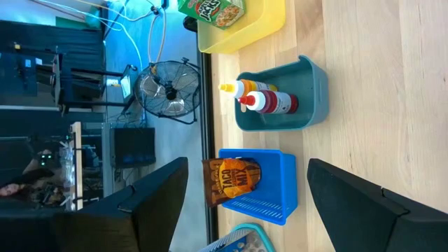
How broad is the brown packet at (231, 178)?
1) 70 millimeters 2) 135 millimeters

1

Estimate how far the grey tray at (301, 94) lies from the blue tray at (269, 178) in the physical scene.
1) 164 millimeters 2) 345 millimeters

1

Tell me the distance between the camera and the yellow tray at (259, 24).
1) 1402 millimeters 2) 2693 millimeters 3) 380 millimeters 4) 730 millimeters

3

